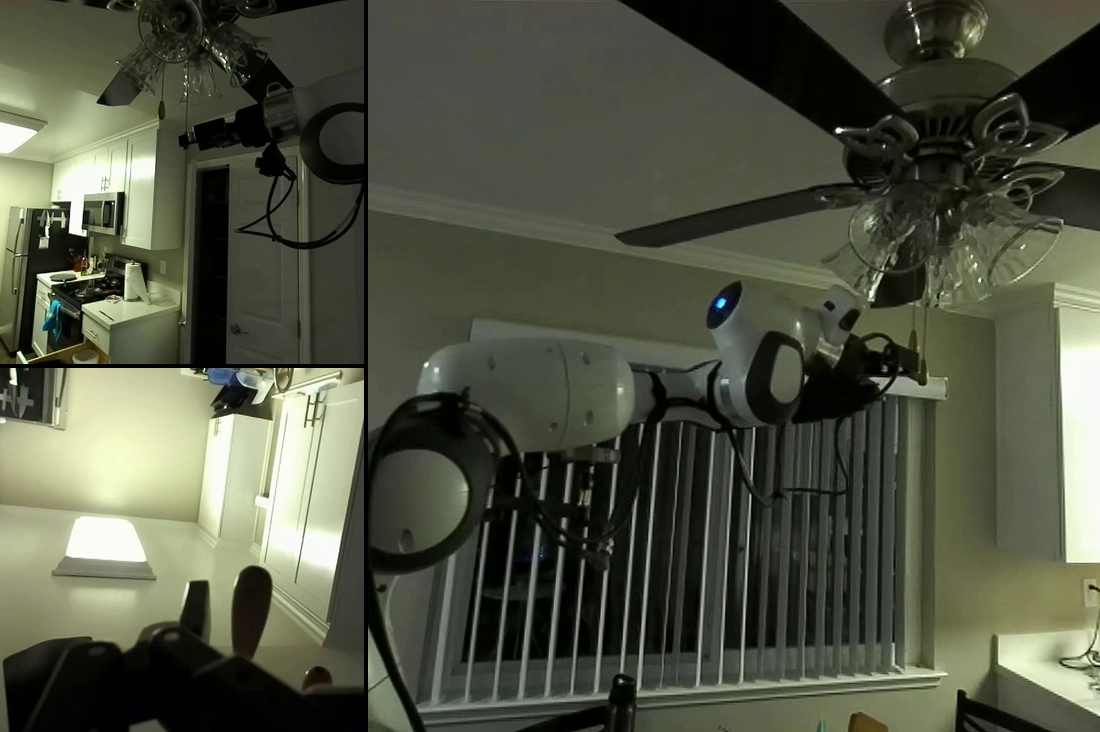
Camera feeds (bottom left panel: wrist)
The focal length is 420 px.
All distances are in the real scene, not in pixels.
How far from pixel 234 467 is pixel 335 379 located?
1.51m

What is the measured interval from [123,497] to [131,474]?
0.853ft

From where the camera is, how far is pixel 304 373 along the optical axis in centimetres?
332.4

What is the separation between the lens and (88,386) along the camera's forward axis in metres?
4.29

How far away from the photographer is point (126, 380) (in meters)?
4.33

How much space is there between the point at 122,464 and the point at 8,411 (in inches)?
48.91

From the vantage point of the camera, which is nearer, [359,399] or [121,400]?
[359,399]

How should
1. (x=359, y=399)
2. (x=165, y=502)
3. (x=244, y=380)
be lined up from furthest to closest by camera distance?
(x=165, y=502)
(x=244, y=380)
(x=359, y=399)

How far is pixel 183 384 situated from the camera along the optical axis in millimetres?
4438

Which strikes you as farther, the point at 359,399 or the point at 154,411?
the point at 154,411

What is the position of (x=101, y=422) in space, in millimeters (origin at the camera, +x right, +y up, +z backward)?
(-773, 1266, -4387)

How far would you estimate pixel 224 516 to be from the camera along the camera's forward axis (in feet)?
14.04

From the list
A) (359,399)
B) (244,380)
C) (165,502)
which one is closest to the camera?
(359,399)

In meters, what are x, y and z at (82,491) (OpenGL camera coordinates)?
(-0.994, 0.597, -4.531)

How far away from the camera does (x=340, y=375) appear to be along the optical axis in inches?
108.06

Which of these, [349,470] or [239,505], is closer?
[349,470]

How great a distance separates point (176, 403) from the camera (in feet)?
14.66

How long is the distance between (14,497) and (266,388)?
2.65 m

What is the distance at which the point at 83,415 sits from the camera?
4341 mm

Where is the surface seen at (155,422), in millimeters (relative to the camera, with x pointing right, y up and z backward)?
(-260, 1313, -4480)

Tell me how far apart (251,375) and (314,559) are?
216.7cm

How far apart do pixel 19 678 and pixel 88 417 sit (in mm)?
3822

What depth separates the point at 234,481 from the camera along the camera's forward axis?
165.50 inches
